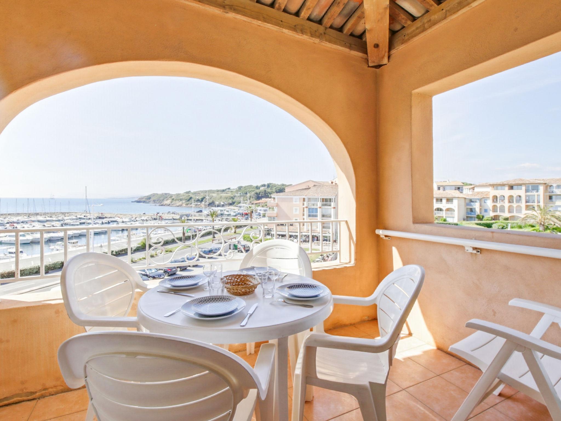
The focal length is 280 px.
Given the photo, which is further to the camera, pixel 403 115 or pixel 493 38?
pixel 403 115

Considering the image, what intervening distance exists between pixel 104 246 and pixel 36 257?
1.38 ft

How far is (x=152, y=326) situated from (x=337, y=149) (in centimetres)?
240

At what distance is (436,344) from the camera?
242cm

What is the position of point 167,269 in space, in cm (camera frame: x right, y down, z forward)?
(-96, 50, 240)

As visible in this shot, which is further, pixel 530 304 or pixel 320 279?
pixel 320 279

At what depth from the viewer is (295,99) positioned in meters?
2.59

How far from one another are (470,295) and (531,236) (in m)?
0.62

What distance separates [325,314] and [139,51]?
7.20 feet

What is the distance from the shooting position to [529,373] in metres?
1.33

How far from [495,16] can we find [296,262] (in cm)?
223

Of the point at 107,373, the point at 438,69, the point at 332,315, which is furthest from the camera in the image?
the point at 332,315

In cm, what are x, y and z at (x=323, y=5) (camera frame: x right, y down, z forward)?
(37, -178, 245)

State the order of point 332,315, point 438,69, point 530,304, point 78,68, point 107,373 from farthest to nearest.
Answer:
point 332,315 → point 438,69 → point 78,68 → point 530,304 → point 107,373

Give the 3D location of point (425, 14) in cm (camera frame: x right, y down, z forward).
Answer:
(125, -169, 242)

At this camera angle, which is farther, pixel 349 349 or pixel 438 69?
pixel 438 69

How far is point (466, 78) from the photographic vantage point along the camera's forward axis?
2273 mm

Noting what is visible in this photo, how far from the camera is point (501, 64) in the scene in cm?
204

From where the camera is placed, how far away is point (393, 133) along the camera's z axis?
2.79 meters

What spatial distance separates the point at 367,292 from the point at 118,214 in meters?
2.66

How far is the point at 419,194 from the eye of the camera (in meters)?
2.63

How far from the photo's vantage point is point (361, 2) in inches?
94.7

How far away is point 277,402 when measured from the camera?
3.94 ft
